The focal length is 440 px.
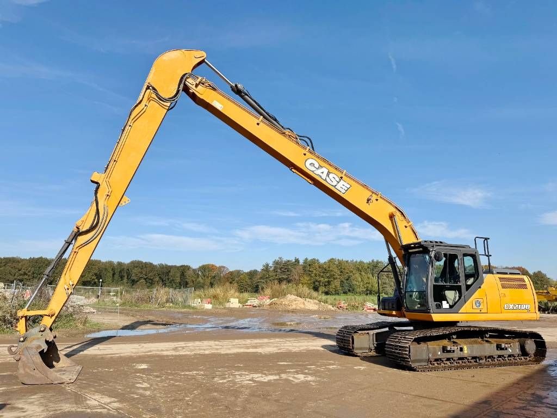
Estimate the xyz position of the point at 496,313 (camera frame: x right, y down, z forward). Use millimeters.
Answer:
(5128, 2446, 10281)

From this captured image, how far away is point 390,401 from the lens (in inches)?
277

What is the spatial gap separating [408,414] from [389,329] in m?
5.65

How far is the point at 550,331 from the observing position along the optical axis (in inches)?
773

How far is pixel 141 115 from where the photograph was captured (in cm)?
962

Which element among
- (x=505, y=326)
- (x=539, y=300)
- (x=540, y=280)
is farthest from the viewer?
(x=540, y=280)

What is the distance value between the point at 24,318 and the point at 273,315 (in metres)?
20.6

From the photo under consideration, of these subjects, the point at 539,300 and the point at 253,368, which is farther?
the point at 539,300

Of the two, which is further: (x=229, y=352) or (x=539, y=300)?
(x=539, y=300)

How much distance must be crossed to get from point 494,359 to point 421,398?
4324 mm

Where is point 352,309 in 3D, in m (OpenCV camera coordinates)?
(5.89, 8.00, 34.72)

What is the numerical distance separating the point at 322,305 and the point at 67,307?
22.1m

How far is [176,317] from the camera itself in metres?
25.7

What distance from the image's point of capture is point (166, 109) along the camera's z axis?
9.82 m

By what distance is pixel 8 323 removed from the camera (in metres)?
16.6

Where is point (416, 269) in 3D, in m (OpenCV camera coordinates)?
(3.29, 1.43, 10.45)

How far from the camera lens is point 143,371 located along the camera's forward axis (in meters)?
9.20

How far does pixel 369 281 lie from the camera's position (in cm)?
6625

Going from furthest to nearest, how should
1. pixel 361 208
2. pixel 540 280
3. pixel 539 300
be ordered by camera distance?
1. pixel 540 280
2. pixel 539 300
3. pixel 361 208

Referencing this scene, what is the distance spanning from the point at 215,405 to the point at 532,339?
8637 mm

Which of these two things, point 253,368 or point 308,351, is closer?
point 253,368

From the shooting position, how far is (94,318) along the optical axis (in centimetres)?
2292

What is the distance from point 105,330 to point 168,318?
6802 millimetres
